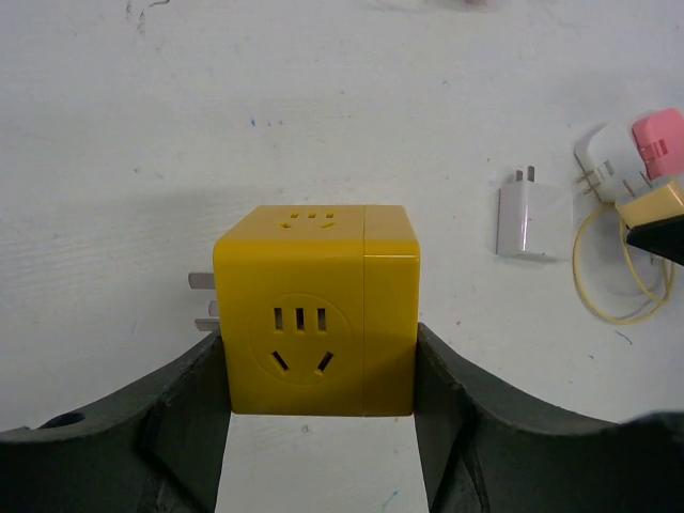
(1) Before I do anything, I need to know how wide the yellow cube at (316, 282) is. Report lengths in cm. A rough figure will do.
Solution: 6 cm
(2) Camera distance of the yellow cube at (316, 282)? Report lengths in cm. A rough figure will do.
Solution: 11 cm
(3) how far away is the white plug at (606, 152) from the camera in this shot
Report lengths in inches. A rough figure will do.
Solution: 14 in
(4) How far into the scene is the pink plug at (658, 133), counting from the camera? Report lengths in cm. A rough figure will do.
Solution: 39 cm
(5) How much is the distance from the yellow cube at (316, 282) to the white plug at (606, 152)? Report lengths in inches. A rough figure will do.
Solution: 14 in
